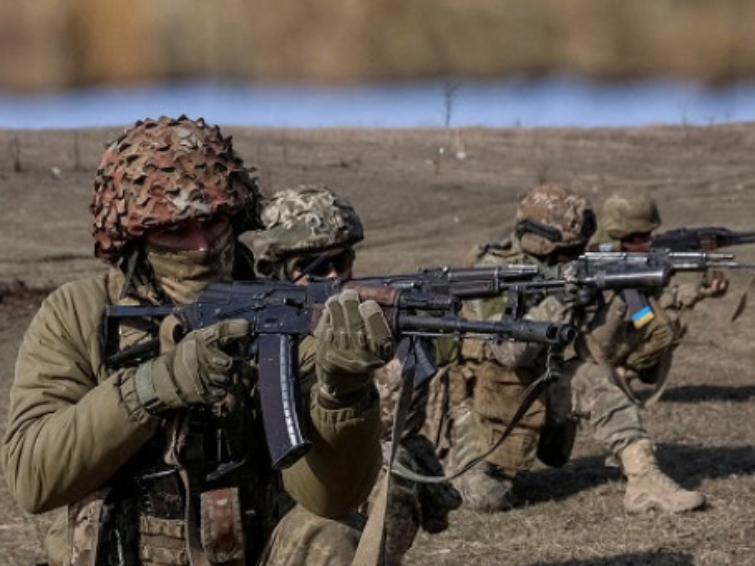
Check whether the distance from the camera to the camouflage helmet at (x=166, y=183) exceeds 5 feet. Yes or no?
yes
Which one's nearer, point (x=699, y=55) or the assault rifle at (x=301, y=312)?
point (x=699, y=55)
Between the camouflage helmet at (x=166, y=183) and the assault rifle at (x=301, y=312), how far is it?
about 0.9 feet
